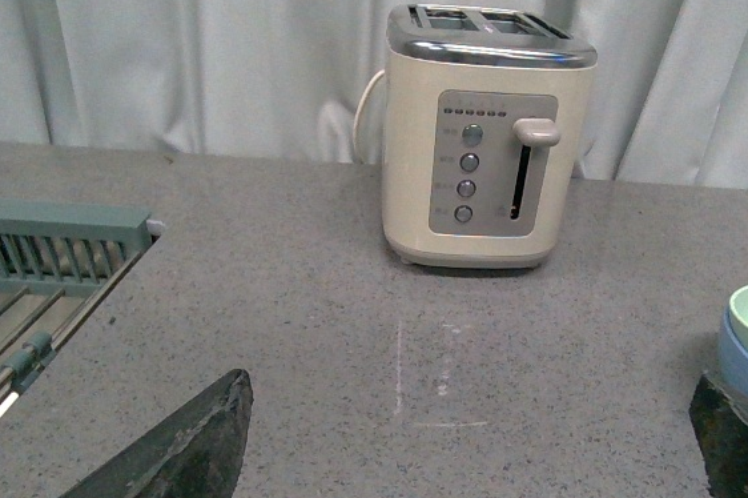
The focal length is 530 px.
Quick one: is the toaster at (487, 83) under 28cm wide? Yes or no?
Yes
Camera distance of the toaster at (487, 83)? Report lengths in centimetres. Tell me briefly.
The z-distance from the camera to the toaster at (487, 83) is 37cm.
